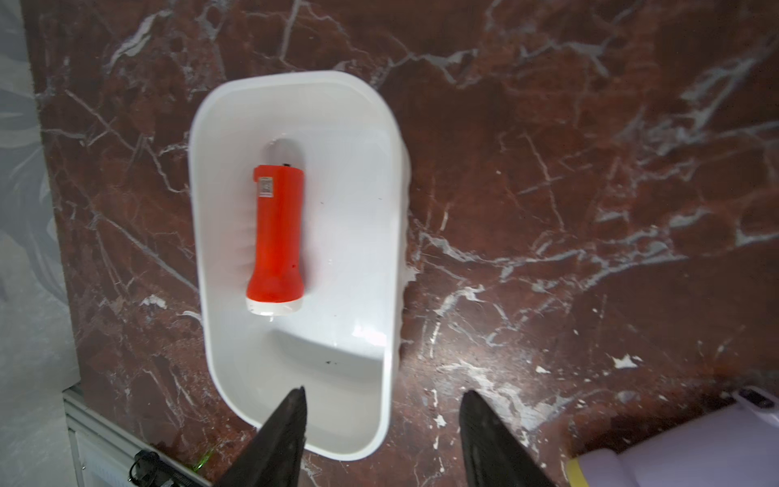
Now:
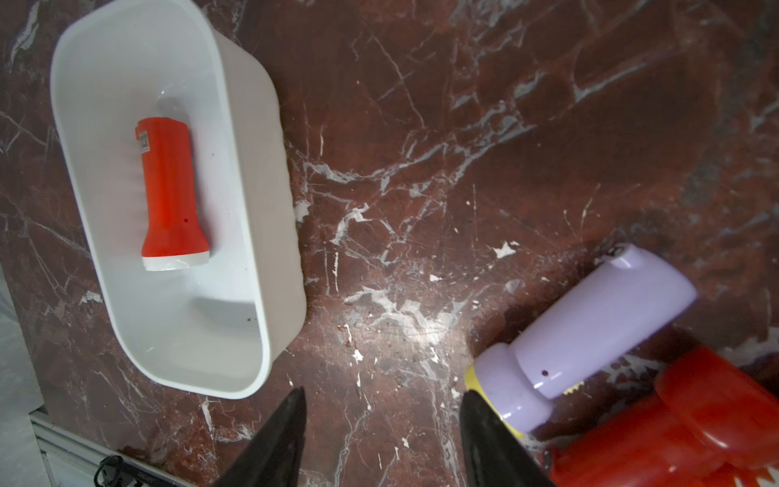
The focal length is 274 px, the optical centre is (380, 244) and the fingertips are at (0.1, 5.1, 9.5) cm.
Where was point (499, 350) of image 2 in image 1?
[609, 458]
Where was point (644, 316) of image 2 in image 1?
out of view
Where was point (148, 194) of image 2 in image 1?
[260, 237]
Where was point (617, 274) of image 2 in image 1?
[759, 424]
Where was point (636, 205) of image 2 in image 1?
out of view
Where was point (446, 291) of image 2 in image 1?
[552, 385]
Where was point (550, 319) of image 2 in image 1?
[672, 442]
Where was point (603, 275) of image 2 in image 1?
[740, 419]
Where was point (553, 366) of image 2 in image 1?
out of view
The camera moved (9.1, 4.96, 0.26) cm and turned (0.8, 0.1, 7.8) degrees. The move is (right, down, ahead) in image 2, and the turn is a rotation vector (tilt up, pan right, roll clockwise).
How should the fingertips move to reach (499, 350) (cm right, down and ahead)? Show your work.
Same point in image 1: (609, 458)
Lens distortion: small
Without the rotation = (609, 458) rotated by (-0.8, -0.1, -7.8) degrees = (638, 430)
Shift in x = 638 - 499 = 139 px
Pixels from centre = 638 - 380 = 258 px
Depth = (focal length * move right - pixels from centre * move ahead) / shift = (274 * 9.1 - 258 * 0.26) / 139 = (2493.4 - 67.08) / 139 = 2426.32 / 139 = 17.5 cm
Right of the camera ≈ 7.6 cm
Down from the camera ≈ 6.3 cm
Offset = (right, down, depth) - fingertips = (7.6, 6.3, 17.5) - (0.1, 5.1, 9.5) = (7.5, 1.2, 8.0) cm
Between the fingers? no
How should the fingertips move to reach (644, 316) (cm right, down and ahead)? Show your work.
Same point in image 1: out of view, so can't triangulate
Estimated depth ≈ 13.7 cm
Right of the camera ≈ 13.2 cm
Down from the camera ≈ 3.4 cm
Offset = (right, down, depth) - fingertips = (13.2, 3.4, 13.7) - (0.1, 5.1, 9.5) = (13.1, -1.7, 4.2) cm
Between the fingers? no
